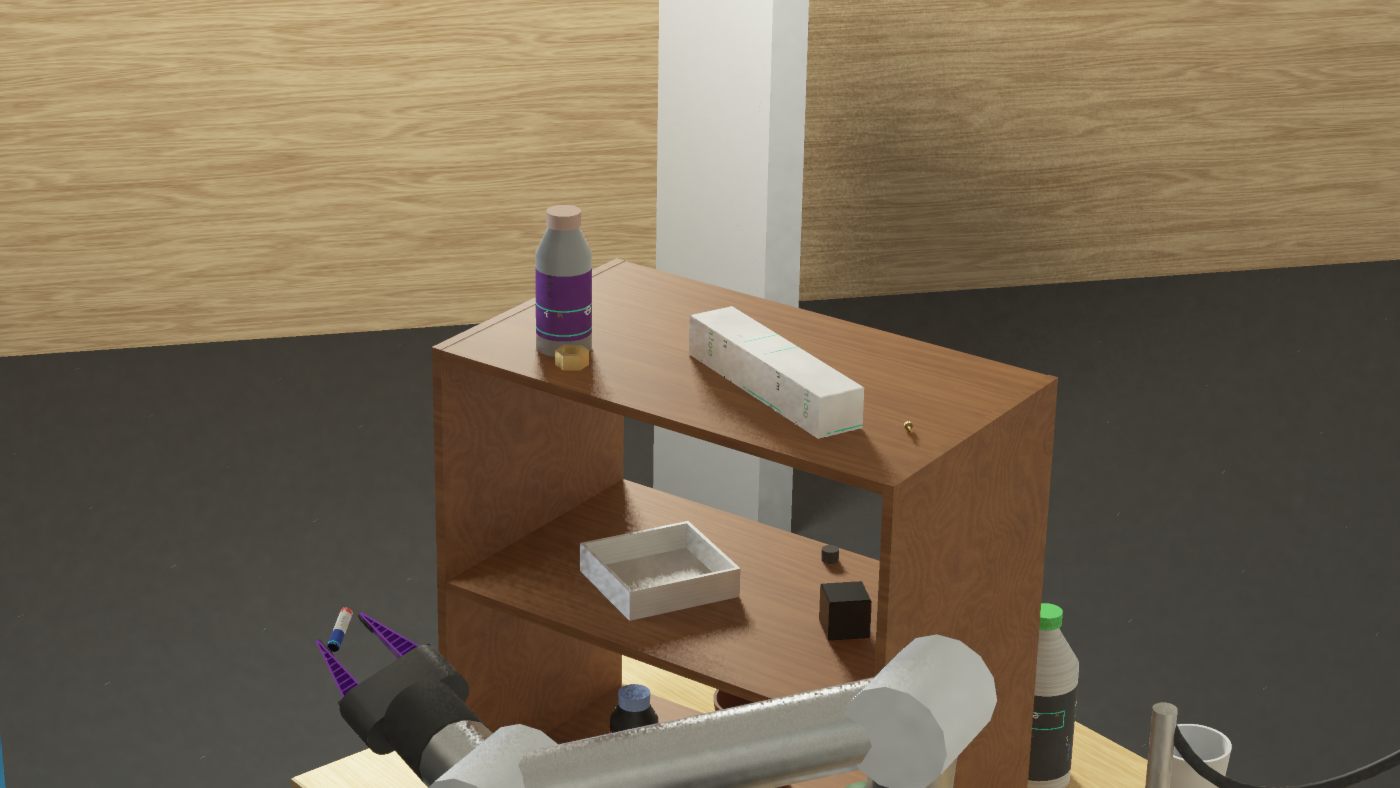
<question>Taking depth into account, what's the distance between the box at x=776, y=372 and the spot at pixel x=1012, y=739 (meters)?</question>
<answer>0.45 meters</answer>
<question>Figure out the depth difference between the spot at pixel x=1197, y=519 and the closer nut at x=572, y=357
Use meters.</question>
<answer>2.83 meters</answer>
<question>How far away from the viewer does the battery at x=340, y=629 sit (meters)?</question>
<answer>2.40 meters</answer>
